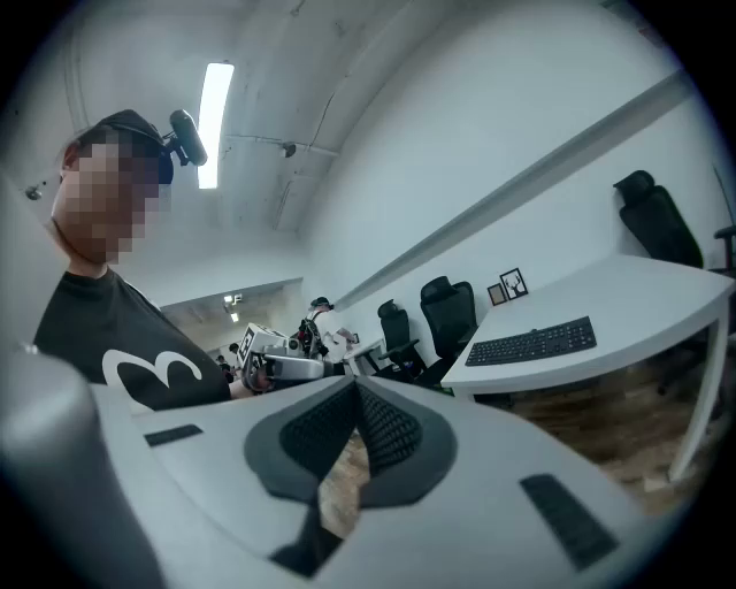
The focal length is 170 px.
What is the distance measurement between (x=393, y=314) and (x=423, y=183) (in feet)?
4.247

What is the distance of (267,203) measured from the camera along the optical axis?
7.664 ft

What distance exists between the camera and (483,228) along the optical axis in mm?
1135

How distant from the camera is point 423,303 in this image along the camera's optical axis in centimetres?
152.5

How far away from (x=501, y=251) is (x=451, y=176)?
674mm

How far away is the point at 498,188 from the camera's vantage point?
0.888 meters

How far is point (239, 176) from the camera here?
1.668m

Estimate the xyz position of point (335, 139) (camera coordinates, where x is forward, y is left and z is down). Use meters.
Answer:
(1.652, 0.364, -1.821)

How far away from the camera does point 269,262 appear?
2.620 m

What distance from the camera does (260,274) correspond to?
97.13 inches

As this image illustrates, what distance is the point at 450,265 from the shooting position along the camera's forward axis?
4.604 feet

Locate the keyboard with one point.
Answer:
(533,342)

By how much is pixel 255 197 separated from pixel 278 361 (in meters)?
2.848

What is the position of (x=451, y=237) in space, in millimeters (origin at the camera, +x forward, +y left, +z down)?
(1342, -719, -468)

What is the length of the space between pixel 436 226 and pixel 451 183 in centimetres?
34.9

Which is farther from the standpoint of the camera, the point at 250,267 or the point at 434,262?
the point at 250,267

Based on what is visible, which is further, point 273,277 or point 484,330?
point 273,277

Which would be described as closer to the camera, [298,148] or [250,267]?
[298,148]
